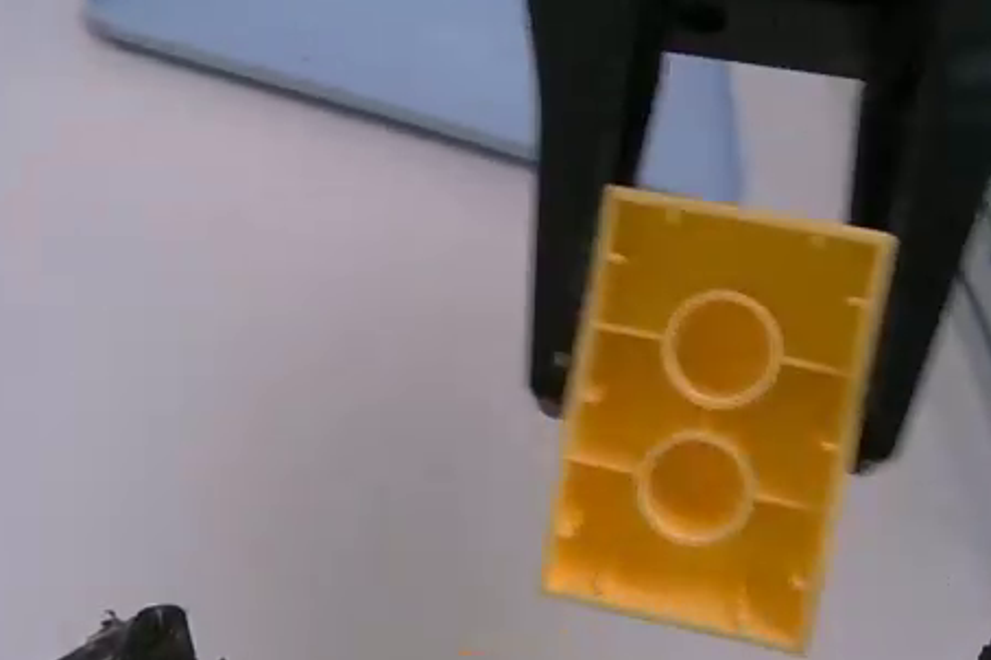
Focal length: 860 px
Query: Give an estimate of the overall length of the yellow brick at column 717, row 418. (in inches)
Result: I'd put the yellow brick at column 717, row 418 at 1.8 in.
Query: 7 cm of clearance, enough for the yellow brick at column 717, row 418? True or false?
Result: True.
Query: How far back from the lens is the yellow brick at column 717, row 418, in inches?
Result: Roughly 3.8 in from the viewpoint.
